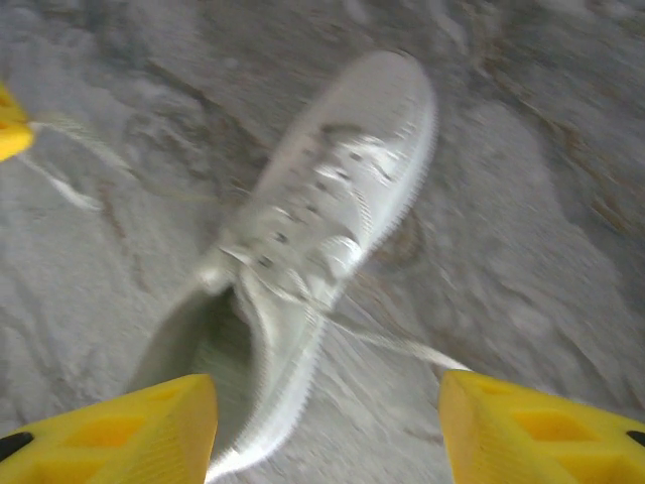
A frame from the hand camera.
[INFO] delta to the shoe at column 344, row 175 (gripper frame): right: 10 millimeters, then up: 15 millimeters, then forward: 132 millimeters
